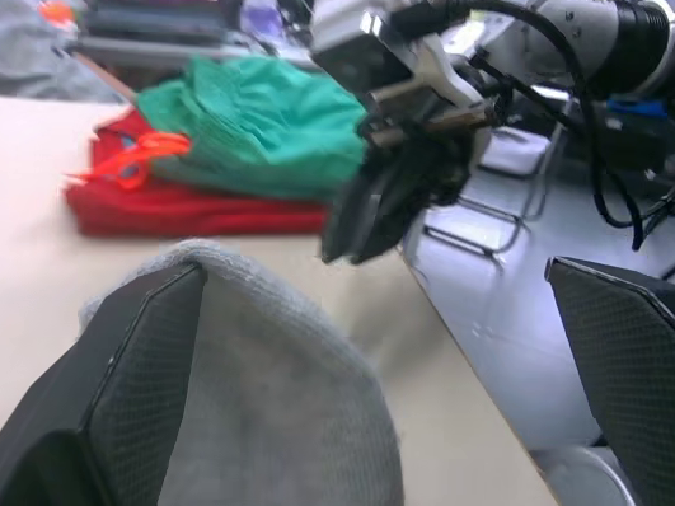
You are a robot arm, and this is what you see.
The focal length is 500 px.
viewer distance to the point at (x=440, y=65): 230 mm
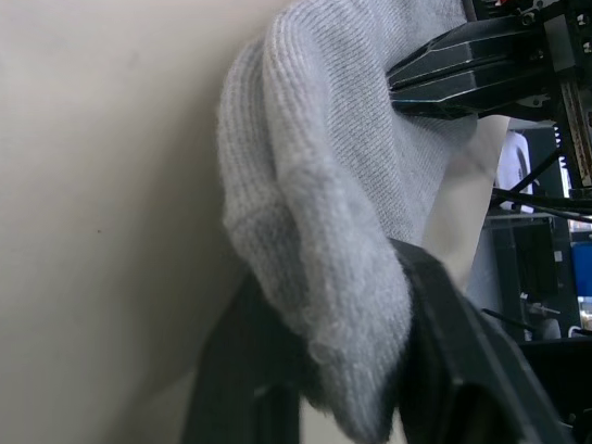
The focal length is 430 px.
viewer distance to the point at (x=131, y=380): 77 mm
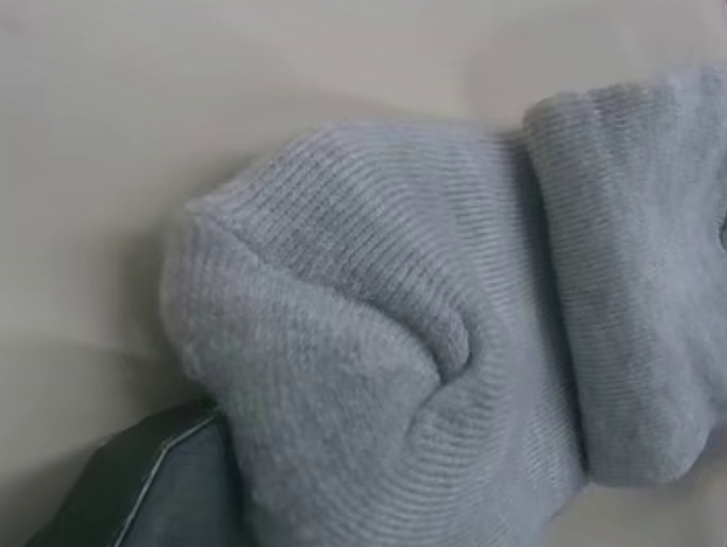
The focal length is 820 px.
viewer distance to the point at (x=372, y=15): 130 mm
